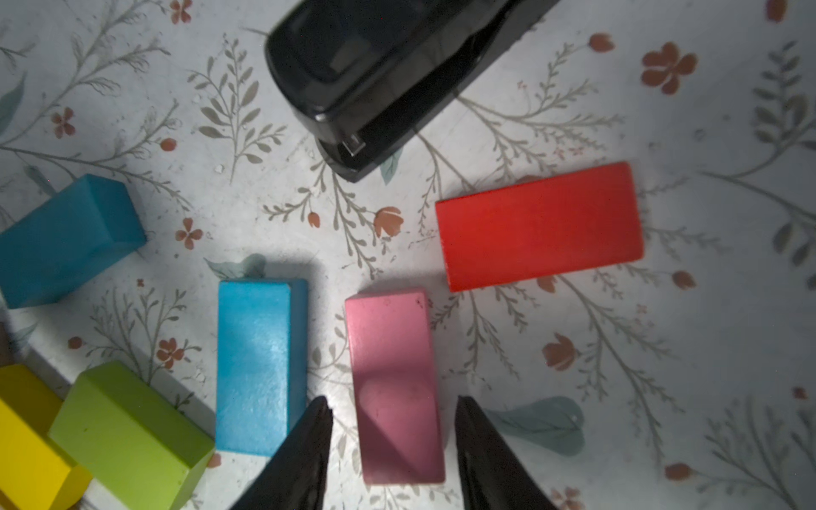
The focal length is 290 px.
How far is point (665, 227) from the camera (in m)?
0.099
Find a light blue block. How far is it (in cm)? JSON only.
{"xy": [261, 366], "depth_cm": 10.4}
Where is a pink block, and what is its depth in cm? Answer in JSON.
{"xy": [396, 384], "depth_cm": 9.8}
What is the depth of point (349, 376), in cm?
11.5
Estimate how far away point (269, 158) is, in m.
0.120
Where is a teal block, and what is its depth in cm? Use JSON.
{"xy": [66, 238], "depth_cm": 11.6}
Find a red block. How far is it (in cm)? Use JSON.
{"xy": [538, 225], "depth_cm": 9.1}
